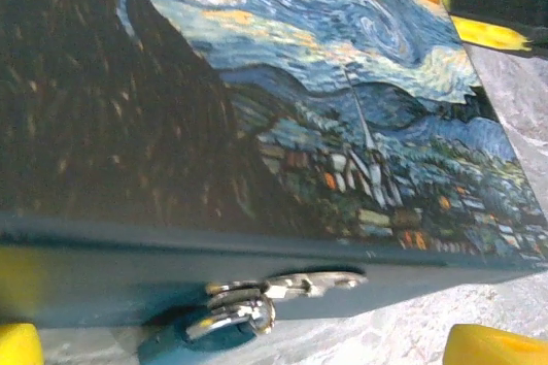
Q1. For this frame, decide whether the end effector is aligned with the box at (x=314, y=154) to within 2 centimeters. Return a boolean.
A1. false

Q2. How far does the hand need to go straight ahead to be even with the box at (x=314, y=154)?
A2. About 0.6 centimeters along the axis.

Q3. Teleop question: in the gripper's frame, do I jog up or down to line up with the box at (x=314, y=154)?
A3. You'd move up.

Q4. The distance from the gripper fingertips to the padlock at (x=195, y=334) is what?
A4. Distance is 1.0 centimeters.

